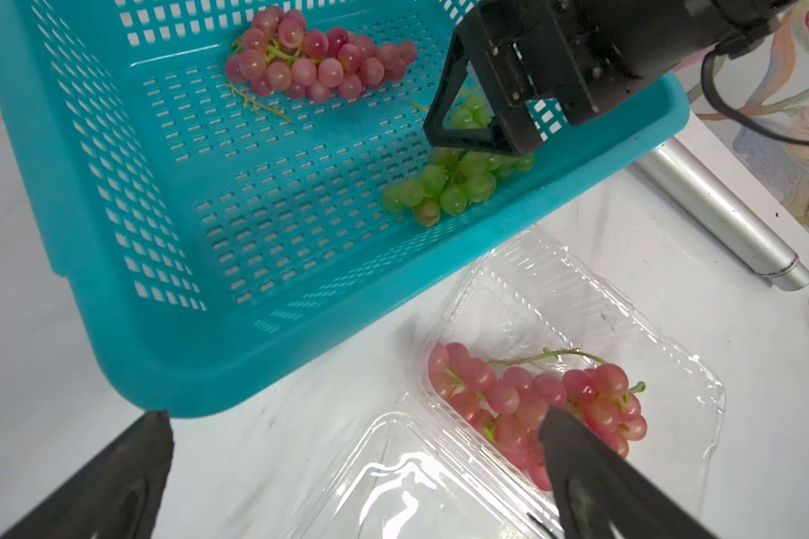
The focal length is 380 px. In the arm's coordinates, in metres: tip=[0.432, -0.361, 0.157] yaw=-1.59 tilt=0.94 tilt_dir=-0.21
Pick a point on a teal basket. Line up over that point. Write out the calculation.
Teal basket: at (229, 250)
Spot straight below the gripper: (298, 422)
Offset right in the picture: about -0.050 m
Offset up in the picture: about 0.092 m
Picture right, in the arm's axes = (cos(yaw), sin(yaw)) = (cos(-1.59), sin(-1.59)) = (-0.019, -1.000)
Picture up, in the arm's axes = (-sin(yaw), cos(yaw)) = (1.000, -0.019)
Move = offset right * picture right + offset up * picture up = -0.050 * (-0.019, -1.000) + 0.092 * (1.000, -0.019) = (0.093, 0.048) m
Goal = tip + move = (0.432, -0.361) + (0.093, 0.048) = (0.525, -0.313) m
Distance to move = sqrt(0.093^2 + 0.048^2) = 0.105 m
Lined up already (within 0.02 m)? 0.105 >= 0.02, so no
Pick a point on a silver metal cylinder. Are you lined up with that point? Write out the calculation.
Silver metal cylinder: at (673, 167)
Spot straight below the gripper: (298, 422)
Offset right in the picture: about 0.312 m
Offset up in the picture: about 0.184 m
Picture right, in the arm's axes = (cos(yaw), sin(yaw)) = (cos(-1.59), sin(-1.59)) = (-0.019, -1.000)
Picture up, in the arm's axes = (-sin(yaw), cos(yaw)) = (1.000, -0.019)
Move = offset right * picture right + offset up * picture up = 0.312 * (-0.019, -1.000) + 0.184 * (1.000, -0.019) = (0.178, -0.315) m
Goal = tip + move = (0.432, -0.361) + (0.178, -0.315) = (0.610, -0.676) m
Distance to move = sqrt(0.178^2 + (-0.315)^2) = 0.362 m
Lined up (within 0.02 m)? 0.362 >= 0.02, so no
